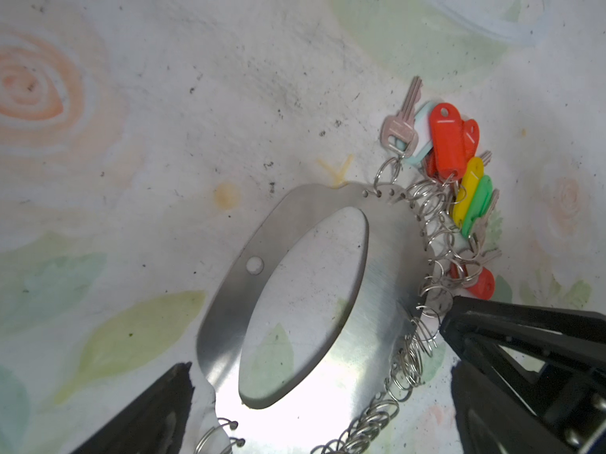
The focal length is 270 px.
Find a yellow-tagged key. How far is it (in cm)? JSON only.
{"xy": [475, 170], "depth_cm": 18.9}
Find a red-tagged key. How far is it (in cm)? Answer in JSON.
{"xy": [454, 133], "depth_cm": 17.7}
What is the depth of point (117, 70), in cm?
11.3
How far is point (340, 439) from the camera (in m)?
0.16
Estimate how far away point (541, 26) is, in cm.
22.8
